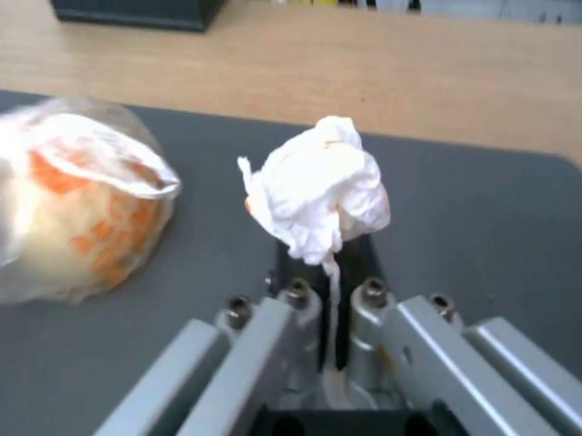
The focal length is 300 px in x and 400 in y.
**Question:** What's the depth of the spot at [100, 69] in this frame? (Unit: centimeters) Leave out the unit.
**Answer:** 32.9

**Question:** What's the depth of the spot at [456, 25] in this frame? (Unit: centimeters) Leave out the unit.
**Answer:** 43.6

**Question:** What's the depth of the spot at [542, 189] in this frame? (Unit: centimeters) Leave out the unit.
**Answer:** 23.7

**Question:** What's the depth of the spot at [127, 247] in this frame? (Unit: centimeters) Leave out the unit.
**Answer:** 17.9

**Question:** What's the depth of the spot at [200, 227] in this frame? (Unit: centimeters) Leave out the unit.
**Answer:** 20.6

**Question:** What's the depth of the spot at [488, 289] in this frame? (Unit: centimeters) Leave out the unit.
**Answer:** 18.4

